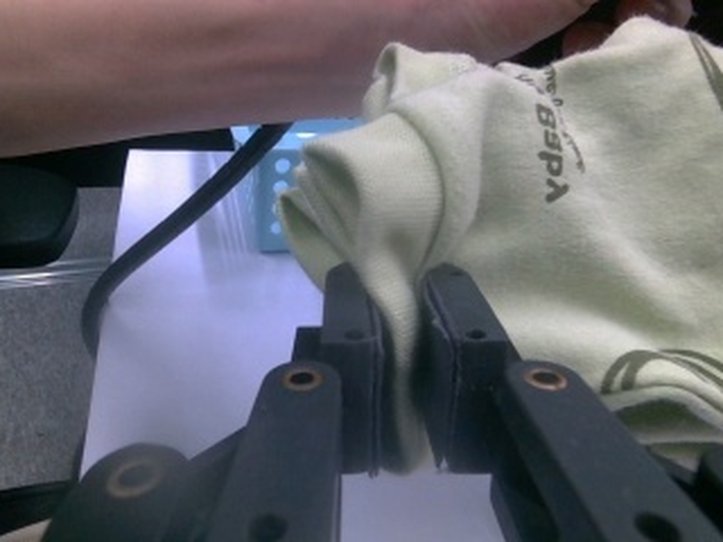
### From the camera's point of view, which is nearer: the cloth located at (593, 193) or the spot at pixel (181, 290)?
Out of the cloth located at (593, 193) and the spot at pixel (181, 290), closest to the camera is the cloth located at (593, 193).

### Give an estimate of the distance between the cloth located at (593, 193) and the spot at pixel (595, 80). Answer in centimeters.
The distance separating the cloth located at (593, 193) and the spot at pixel (595, 80) is roughly 2.8 cm.

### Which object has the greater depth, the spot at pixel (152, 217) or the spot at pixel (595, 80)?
Between the spot at pixel (152, 217) and the spot at pixel (595, 80), the one lying at greater depth is the spot at pixel (152, 217).

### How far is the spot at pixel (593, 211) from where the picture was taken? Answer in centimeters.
The spot at pixel (593, 211) sits 10.4 cm from the camera.

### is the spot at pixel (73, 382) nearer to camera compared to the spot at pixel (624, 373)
nope

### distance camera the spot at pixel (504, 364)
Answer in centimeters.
The spot at pixel (504, 364) has a depth from the camera of 7.5 cm.

